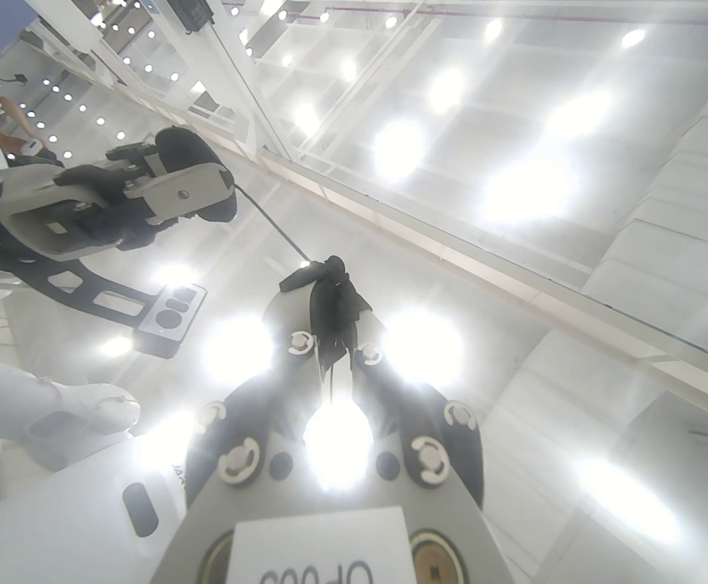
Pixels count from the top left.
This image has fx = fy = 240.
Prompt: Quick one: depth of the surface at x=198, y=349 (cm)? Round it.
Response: ~436 centimeters

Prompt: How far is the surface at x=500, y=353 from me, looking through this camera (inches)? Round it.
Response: ~143 inches

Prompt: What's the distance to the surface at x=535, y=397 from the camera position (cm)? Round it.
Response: ~339 centimeters

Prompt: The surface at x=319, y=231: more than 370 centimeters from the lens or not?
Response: yes

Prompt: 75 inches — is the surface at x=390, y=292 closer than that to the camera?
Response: no

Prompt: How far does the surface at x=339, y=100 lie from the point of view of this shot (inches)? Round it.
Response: ~191 inches

